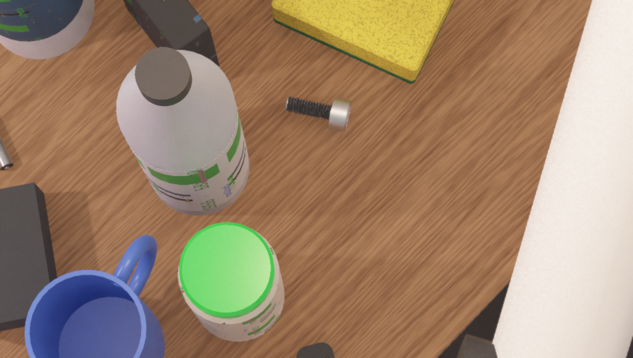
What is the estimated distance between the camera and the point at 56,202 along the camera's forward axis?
99.9 cm

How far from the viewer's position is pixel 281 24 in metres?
1.02

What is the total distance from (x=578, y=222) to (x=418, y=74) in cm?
46.1

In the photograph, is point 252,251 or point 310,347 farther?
point 310,347

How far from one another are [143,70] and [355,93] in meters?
0.25

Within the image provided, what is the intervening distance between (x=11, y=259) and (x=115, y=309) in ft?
0.25

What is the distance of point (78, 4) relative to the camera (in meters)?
0.98

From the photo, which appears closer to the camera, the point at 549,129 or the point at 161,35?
the point at 161,35

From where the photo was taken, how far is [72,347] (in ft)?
3.19

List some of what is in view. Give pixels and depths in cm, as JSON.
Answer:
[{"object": "mug", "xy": [98, 312], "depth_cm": 97.7}, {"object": "bottle", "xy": [184, 130], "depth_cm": 82.6}]

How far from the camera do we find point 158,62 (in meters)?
0.79

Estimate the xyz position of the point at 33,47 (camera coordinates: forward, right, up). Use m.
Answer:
(0.995, -0.194, 0.090)

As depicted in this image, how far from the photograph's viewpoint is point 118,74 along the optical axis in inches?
40.10

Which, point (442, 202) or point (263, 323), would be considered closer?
point (263, 323)

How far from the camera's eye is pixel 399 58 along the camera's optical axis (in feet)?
3.23

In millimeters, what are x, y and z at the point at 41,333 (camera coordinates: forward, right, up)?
(915, -173, -98)

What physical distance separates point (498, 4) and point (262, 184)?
0.692 ft

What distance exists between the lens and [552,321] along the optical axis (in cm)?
56.5
